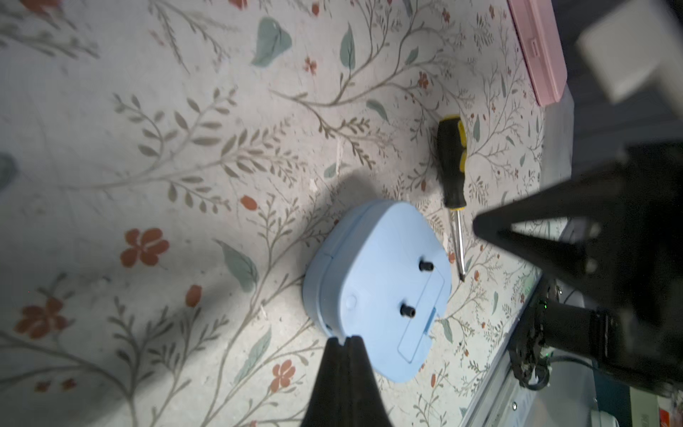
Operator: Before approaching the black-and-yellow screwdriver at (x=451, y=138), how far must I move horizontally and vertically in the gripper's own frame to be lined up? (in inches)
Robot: To center the black-and-yellow screwdriver at (x=451, y=138) on the tool axis, the gripper moves 3.9 inches to the right and 1.9 inches up.
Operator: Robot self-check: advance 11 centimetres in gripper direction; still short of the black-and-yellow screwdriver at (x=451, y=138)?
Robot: yes
